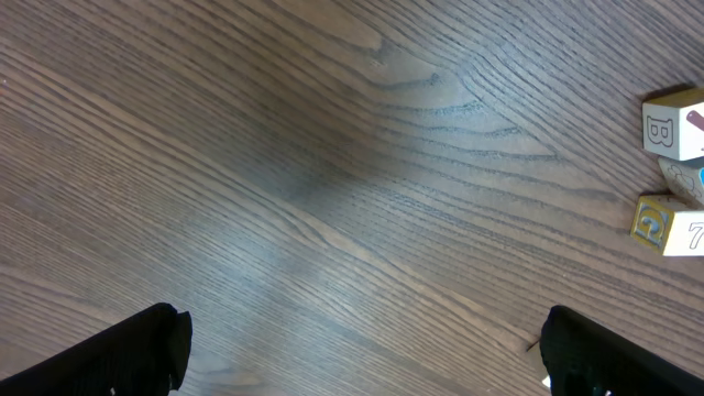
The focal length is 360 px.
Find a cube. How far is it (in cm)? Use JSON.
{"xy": [673, 113], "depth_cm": 19.2}
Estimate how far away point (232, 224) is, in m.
0.257
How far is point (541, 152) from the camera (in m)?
0.229
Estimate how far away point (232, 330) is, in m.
0.290
